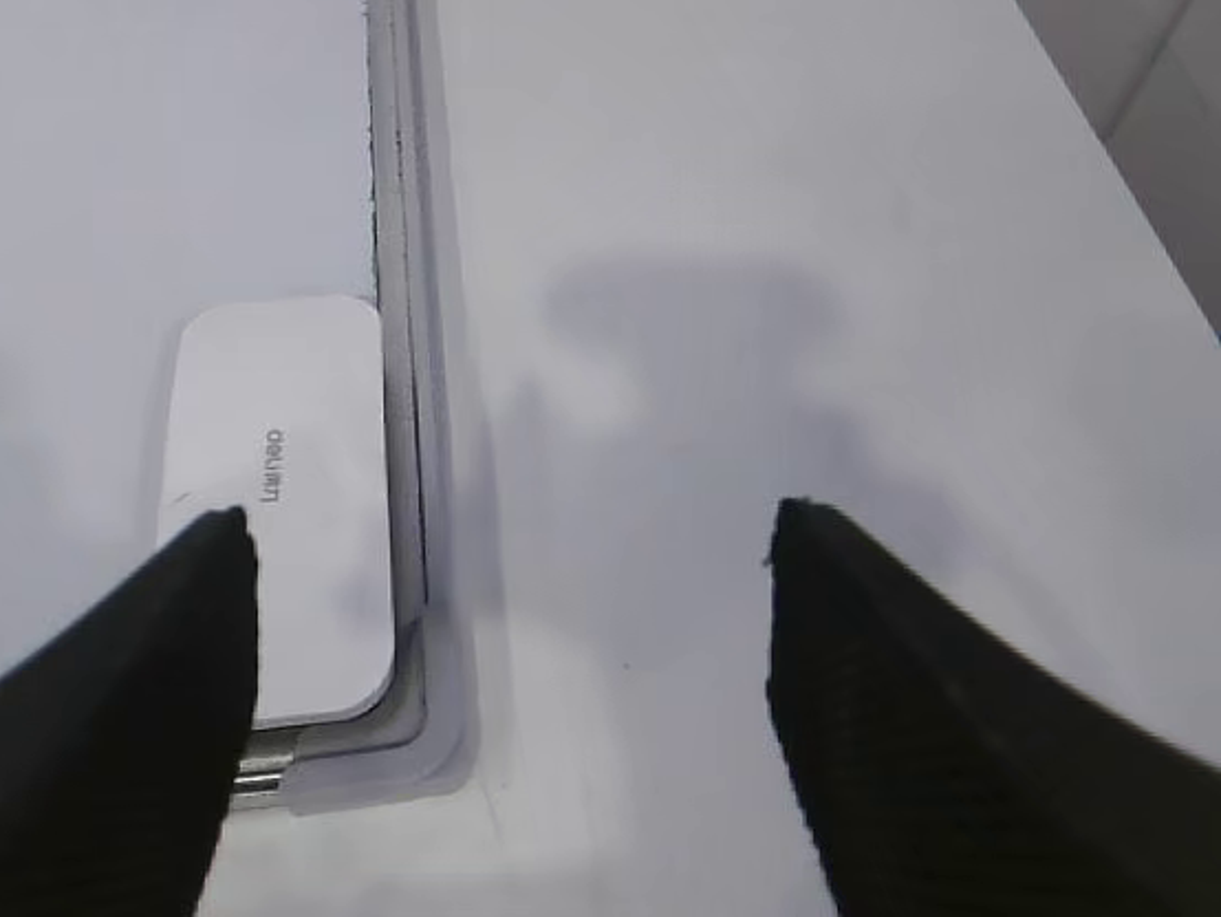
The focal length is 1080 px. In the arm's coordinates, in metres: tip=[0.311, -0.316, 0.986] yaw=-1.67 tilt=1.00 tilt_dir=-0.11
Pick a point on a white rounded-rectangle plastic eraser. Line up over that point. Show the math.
White rounded-rectangle plastic eraser: pixel (278, 386)
Spot straight below the gripper: (488, 841)
Gap right in the image ≈ -0.062 m
Gap up in the image ≈ 0.119 m
Image right, in the arm's axes = (cos(yaw), sin(yaw)) = (cos(-1.67), sin(-1.67)) = (-0.099, -0.995)
Image up, in the arm's axes = (-sin(yaw), cos(yaw)) = (0.995, -0.099)
Move = gap right × image right + gap up × image up = -0.062 × (-0.099, -0.995) + 0.119 × (0.995, -0.099) = (0.125, 0.050) m
New position = tip + move = (0.311, -0.316) + (0.125, 0.050) = (0.436, -0.266) m
Length of the move = √(0.125² + 0.050²) = 0.135 m
Already lined up (within 0.02 m)? 0.135 ≥ 0.02, so no
